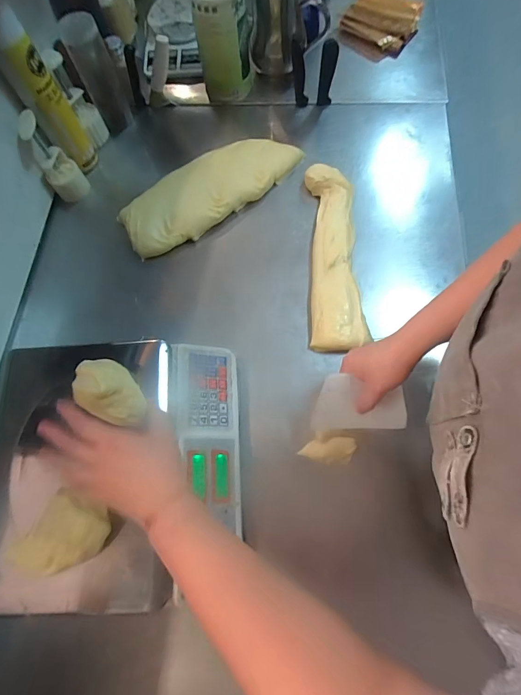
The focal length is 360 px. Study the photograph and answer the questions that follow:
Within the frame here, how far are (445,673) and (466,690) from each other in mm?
32

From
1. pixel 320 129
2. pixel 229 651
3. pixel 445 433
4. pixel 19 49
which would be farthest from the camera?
pixel 320 129

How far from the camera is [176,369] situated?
20.48 inches

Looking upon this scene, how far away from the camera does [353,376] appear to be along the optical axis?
1.589 ft

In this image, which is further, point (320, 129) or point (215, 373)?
point (320, 129)

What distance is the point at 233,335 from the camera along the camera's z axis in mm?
602

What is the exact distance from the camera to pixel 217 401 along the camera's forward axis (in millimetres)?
543

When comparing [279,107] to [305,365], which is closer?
[305,365]

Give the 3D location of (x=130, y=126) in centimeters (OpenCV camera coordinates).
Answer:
(-27.4, -46.5, 74.5)

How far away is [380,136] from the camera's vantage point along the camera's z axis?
2.391 feet

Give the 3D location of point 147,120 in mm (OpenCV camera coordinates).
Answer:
(-244, -486, 761)

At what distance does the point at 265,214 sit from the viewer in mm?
683

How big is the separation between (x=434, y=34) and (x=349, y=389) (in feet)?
2.585

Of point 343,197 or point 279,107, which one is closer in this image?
point 343,197

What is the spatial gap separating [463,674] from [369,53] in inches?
45.26

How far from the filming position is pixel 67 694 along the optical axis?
60.3 cm

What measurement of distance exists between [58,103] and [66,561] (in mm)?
658

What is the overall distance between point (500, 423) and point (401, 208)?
552 mm

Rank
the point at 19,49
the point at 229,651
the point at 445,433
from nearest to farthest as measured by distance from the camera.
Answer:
the point at 229,651 < the point at 445,433 < the point at 19,49

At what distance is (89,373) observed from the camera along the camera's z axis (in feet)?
1.444

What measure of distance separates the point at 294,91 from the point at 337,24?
163mm

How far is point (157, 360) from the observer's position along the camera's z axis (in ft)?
1.672

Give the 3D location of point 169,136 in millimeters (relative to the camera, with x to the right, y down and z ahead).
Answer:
(-206, -473, 798)
